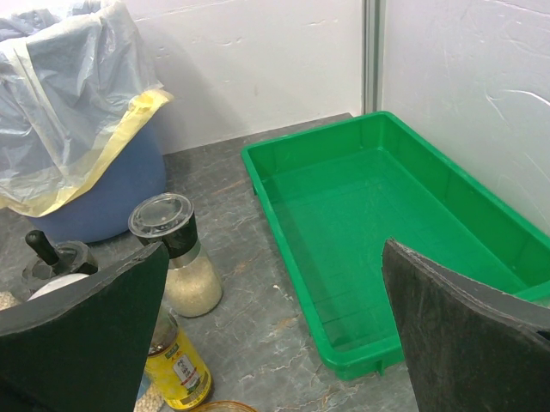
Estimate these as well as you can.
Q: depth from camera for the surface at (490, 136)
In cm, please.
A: about 43.1 cm
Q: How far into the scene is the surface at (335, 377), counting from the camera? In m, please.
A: about 0.341 m
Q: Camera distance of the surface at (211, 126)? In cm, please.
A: about 70.8 cm
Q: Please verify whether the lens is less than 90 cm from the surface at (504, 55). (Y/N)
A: Y
